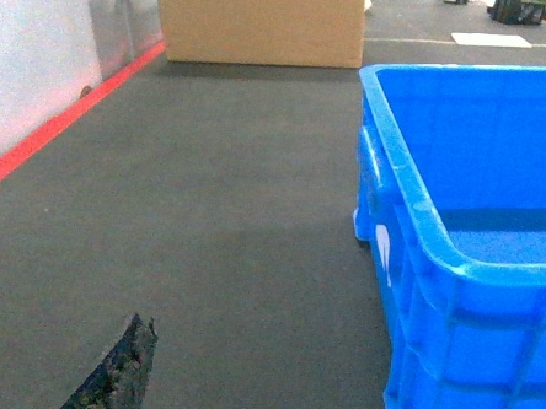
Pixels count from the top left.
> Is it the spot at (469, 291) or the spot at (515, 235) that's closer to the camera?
the spot at (469, 291)
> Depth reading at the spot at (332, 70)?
111.3cm
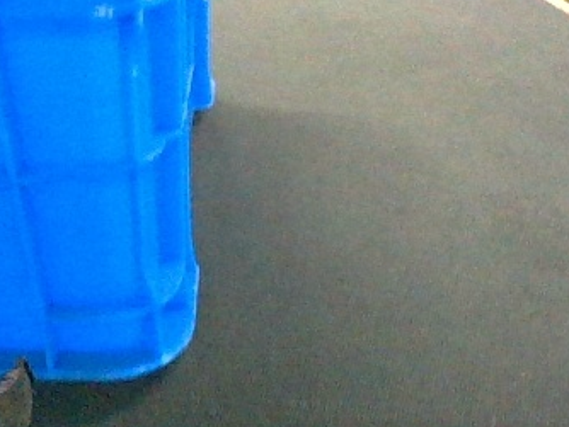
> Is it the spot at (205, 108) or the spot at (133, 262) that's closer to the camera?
the spot at (133, 262)
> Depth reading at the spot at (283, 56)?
63.3cm
